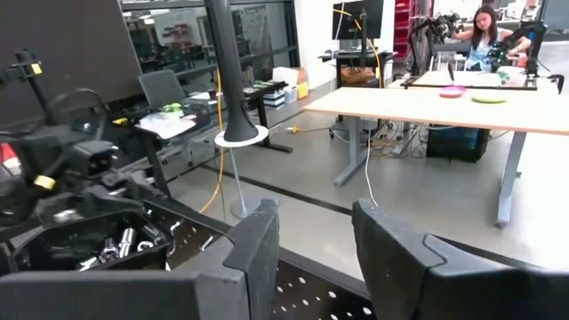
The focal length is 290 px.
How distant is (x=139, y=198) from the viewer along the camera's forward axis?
34.2cm

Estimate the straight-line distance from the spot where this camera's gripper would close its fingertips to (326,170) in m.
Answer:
2.76

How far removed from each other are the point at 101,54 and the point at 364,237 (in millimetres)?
3584

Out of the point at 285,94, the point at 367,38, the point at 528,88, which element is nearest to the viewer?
the point at 528,88

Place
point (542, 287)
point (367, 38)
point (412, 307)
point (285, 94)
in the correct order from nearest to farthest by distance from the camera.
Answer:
point (542, 287)
point (412, 307)
point (367, 38)
point (285, 94)

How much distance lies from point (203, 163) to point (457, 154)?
8.673ft

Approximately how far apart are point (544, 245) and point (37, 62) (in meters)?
2.67

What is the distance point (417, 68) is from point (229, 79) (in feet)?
6.48

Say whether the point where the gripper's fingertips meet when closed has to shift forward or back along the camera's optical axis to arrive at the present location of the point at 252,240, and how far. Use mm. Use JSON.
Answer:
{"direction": "back", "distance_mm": 39}

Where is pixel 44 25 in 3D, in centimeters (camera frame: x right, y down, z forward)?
(-218.5, -120.5, 253.3)

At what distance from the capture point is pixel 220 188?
271.9 centimetres

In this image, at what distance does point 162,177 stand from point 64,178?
7.553 feet

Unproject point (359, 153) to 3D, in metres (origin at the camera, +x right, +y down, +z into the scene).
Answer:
(0.685, -0.076, 2.831)

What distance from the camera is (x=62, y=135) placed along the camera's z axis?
424mm

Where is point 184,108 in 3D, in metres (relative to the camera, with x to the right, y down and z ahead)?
(-0.916, -0.461, 2.497)

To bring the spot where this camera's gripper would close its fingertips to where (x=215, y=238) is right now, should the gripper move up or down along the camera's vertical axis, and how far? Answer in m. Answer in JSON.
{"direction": "down", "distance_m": 0.053}

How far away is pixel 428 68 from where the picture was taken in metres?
2.91

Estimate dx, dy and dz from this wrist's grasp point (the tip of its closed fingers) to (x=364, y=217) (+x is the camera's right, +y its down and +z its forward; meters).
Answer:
(0.013, -0.001, -0.019)

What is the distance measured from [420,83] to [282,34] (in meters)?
3.56

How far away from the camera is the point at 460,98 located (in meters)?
2.10

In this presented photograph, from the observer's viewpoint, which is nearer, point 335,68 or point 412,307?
point 412,307

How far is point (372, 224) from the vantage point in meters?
0.08

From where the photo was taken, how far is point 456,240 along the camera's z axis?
1789 millimetres

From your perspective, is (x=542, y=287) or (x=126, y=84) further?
(x=126, y=84)

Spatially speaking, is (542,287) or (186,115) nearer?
(542,287)

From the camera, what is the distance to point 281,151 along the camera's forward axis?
3.38m

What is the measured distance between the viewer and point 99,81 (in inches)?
114.47
